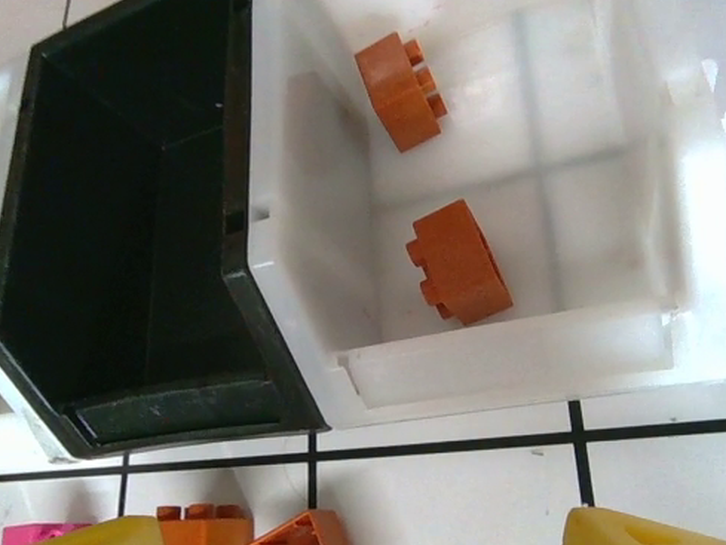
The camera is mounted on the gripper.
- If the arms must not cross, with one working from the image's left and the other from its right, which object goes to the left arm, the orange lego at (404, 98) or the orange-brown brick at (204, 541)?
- The orange-brown brick
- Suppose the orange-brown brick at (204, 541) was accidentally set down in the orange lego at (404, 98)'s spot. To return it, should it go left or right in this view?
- Left
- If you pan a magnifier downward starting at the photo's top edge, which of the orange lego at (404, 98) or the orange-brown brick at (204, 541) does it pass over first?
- The orange lego
